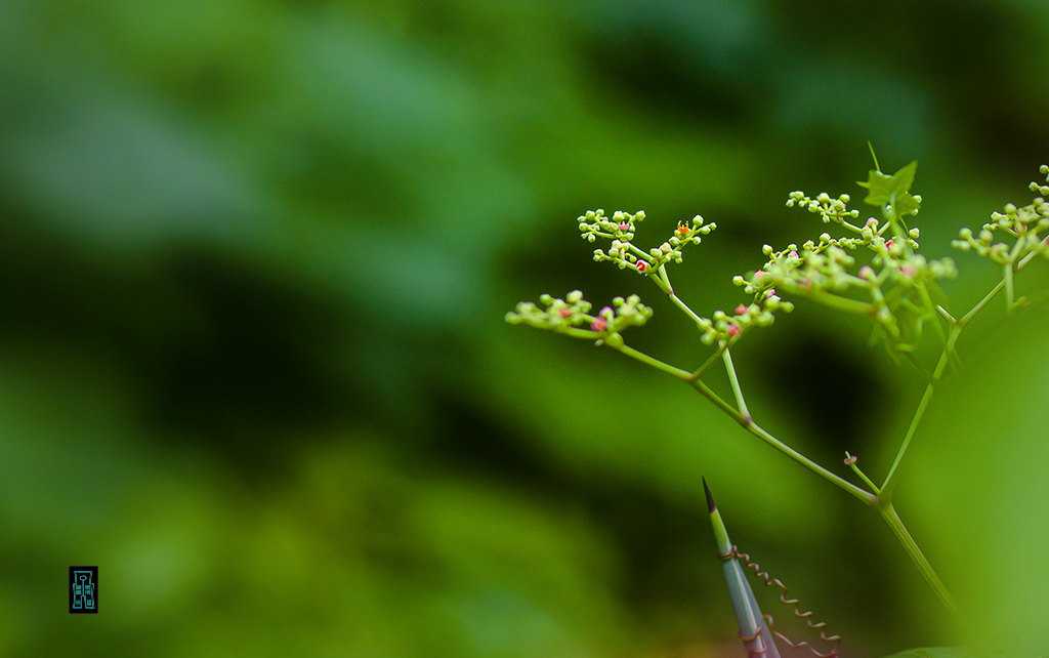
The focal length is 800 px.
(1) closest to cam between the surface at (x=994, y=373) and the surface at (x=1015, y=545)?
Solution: The surface at (x=1015, y=545) is the nearer one.
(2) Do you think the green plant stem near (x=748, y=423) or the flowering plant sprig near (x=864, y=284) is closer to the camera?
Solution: The flowering plant sprig is nearer the lens.
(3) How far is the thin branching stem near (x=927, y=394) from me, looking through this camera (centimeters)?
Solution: That's 15.2 centimetres.
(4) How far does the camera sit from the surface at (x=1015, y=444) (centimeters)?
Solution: The camera is 17.0 centimetres from the surface at (x=1015, y=444).
